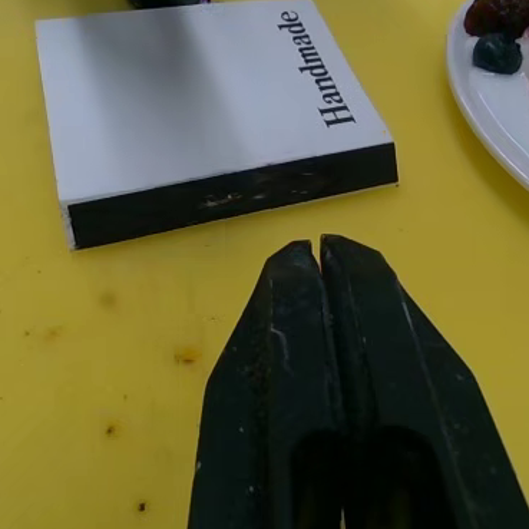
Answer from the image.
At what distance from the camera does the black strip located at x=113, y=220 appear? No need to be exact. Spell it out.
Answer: five inches
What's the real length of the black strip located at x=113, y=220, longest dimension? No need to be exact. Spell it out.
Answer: three inches
